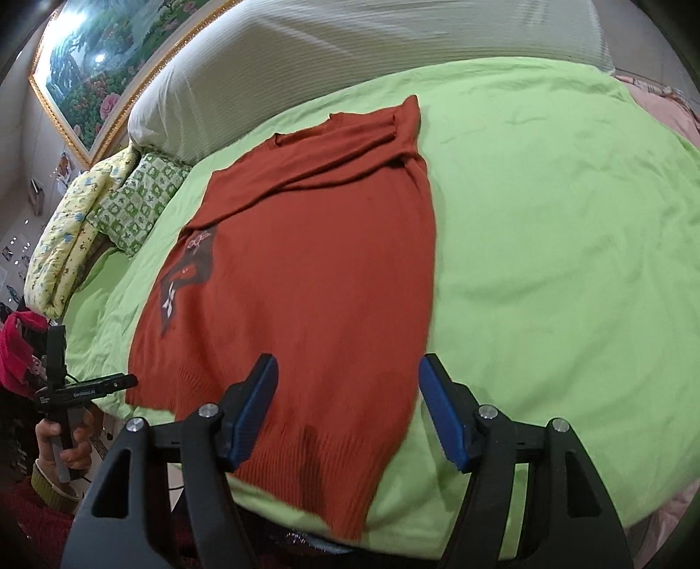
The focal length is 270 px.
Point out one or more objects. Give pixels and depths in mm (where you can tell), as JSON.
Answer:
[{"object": "yellow floral quilt", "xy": [66, 245]}, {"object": "grey striped headboard", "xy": [350, 57]}, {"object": "green-patterned pillow", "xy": [136, 206], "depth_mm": 619}, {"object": "framed painting", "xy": [110, 57]}]

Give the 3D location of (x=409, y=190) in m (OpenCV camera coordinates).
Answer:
(0.061, -0.097, 0.244)

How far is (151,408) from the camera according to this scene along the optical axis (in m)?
0.213

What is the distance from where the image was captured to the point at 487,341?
141 millimetres

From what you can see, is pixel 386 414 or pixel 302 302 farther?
pixel 302 302

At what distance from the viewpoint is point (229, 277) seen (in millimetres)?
273

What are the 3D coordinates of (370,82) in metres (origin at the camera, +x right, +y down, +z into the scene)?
(0.051, -0.446, 0.452)

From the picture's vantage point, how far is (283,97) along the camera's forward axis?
517 mm

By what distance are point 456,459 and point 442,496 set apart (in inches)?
2.83

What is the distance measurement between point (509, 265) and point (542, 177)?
11.6 cm

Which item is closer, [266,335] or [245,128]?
[266,335]

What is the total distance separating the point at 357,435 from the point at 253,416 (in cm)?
7.9

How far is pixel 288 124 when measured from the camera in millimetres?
518

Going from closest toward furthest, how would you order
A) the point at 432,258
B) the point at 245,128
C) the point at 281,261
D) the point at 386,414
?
the point at 386,414, the point at 432,258, the point at 281,261, the point at 245,128

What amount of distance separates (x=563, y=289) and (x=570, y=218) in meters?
0.070

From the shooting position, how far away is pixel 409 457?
124 mm

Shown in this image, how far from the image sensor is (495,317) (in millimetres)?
146

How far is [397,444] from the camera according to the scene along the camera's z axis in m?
0.130
